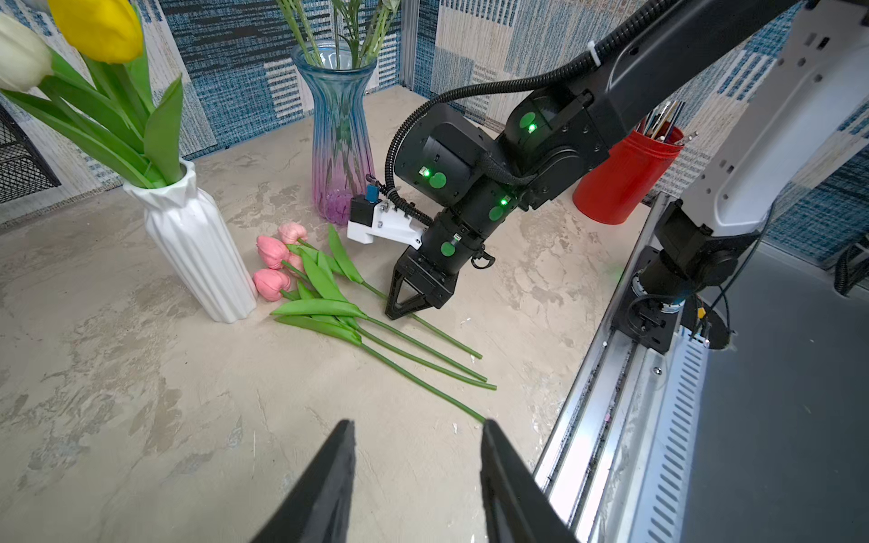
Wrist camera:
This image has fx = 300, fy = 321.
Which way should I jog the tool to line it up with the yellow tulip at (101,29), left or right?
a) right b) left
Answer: b
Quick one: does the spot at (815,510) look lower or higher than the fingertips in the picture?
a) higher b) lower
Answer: b
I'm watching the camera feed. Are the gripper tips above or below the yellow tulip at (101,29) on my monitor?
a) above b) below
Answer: b
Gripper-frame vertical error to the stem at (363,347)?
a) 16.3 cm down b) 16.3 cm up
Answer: a
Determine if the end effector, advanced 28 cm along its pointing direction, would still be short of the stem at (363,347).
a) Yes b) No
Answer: b
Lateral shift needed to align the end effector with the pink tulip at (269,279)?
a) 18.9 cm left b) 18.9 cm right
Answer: a
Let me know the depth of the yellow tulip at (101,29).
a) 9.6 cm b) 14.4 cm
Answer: b
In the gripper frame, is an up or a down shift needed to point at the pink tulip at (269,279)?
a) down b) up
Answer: a
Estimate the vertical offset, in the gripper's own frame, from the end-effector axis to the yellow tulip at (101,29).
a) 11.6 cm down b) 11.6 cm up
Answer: b
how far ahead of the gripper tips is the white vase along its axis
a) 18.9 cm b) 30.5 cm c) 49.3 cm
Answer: a
